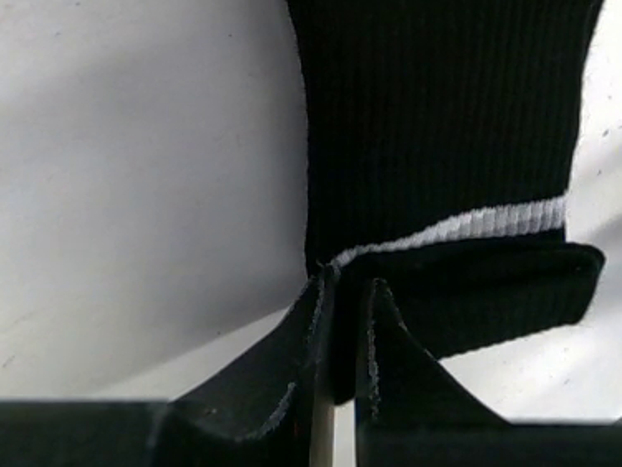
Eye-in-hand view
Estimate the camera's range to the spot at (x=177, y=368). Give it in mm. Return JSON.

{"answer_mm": 149}

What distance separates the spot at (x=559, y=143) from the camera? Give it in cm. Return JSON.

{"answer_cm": 15.0}

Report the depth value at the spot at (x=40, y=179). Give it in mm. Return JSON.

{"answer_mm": 113}

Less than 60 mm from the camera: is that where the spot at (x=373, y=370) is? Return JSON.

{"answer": false}

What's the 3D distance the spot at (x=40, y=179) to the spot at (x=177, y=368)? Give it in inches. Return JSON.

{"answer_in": 2.2}

